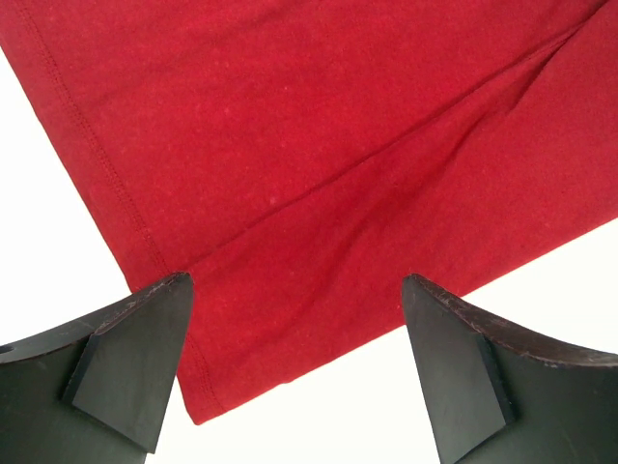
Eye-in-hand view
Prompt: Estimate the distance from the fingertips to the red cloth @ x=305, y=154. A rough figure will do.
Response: roughly 0.13 m

